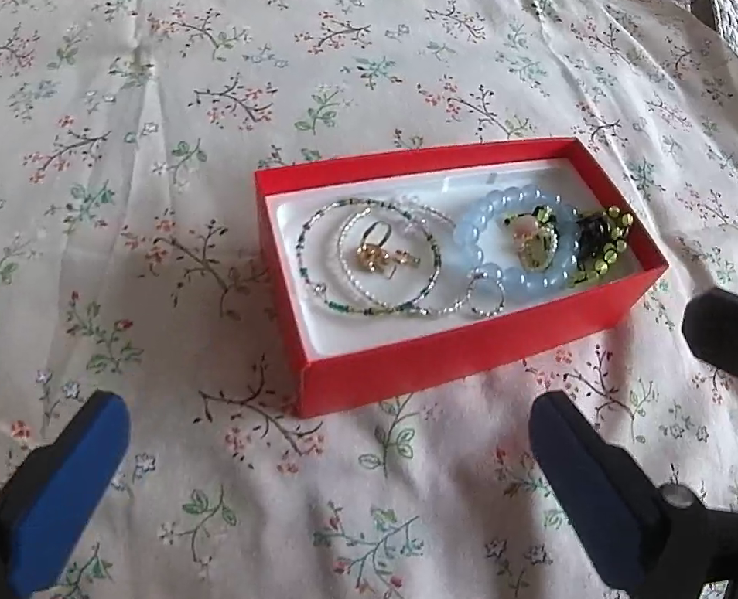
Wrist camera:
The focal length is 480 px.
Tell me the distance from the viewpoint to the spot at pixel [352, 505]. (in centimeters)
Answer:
18.9 centimeters
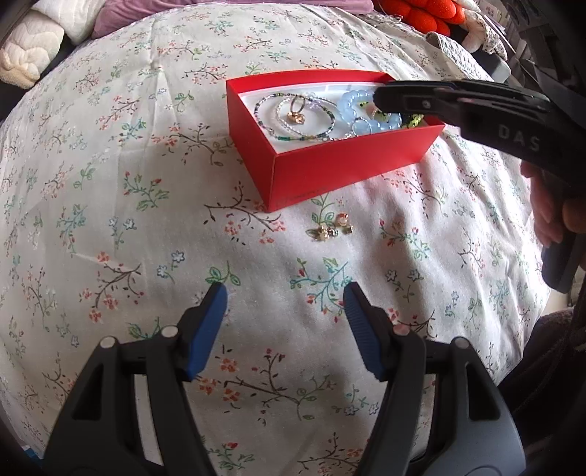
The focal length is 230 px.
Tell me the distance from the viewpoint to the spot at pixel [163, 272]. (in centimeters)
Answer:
13.3 centimeters
